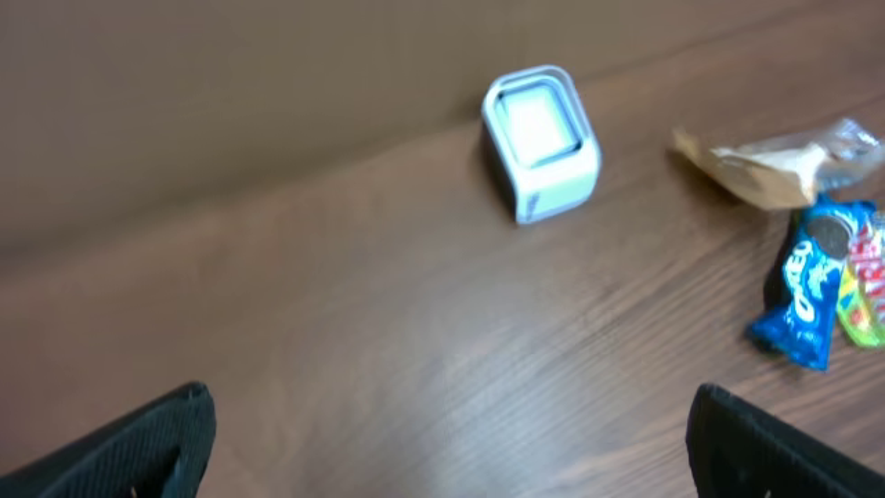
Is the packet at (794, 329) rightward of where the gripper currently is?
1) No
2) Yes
2
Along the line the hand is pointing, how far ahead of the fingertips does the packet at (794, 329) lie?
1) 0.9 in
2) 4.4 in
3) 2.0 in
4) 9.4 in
4
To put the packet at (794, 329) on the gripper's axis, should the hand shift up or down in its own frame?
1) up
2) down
2
